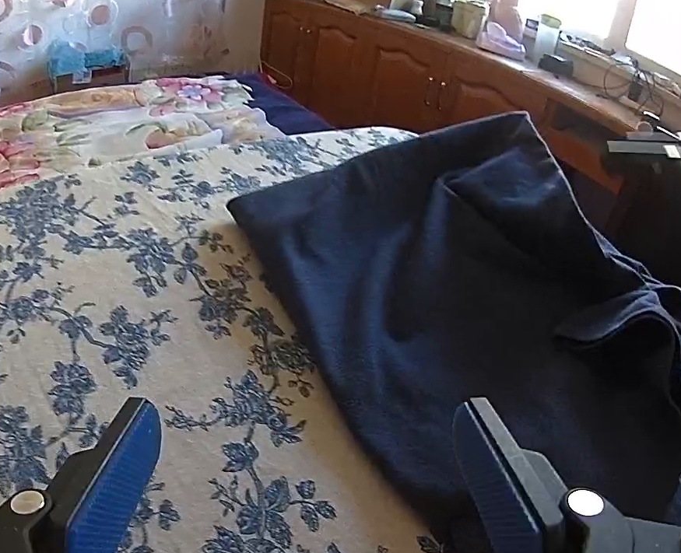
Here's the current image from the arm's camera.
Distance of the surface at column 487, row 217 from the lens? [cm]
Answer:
approx. 29.8 cm
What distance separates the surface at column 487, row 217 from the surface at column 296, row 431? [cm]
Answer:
approx. 18.1 cm
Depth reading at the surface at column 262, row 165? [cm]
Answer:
approx. 38.6 cm
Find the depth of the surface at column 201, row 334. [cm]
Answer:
approx. 23.8 cm
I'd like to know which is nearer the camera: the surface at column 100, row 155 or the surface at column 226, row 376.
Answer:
the surface at column 226, row 376
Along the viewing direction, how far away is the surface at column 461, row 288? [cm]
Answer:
approx. 27.3 cm
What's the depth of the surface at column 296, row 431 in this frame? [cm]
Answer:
approx. 20.5 cm
